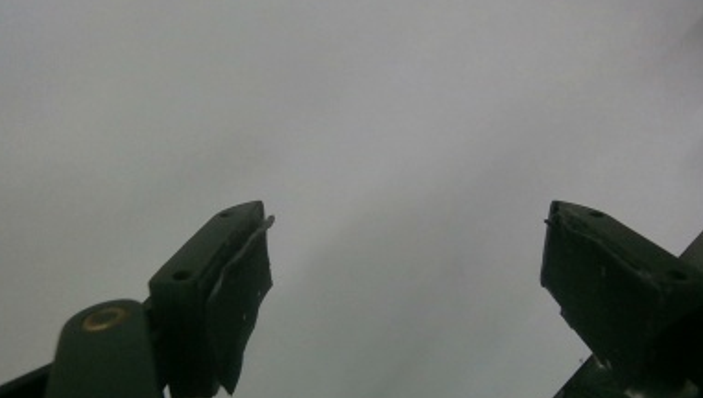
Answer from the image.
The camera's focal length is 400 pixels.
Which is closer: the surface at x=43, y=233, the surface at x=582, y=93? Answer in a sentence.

The surface at x=43, y=233 sits closer.

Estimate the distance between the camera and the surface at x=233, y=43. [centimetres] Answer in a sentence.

The surface at x=233, y=43 sits about 20.9 centimeters away.

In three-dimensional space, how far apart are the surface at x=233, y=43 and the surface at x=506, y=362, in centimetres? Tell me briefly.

Best guess: 22.9 centimeters.

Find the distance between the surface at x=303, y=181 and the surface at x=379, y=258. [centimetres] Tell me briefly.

About 5.7 centimeters.

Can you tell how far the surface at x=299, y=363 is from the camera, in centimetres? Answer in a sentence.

I'd estimate 20.0 centimeters.

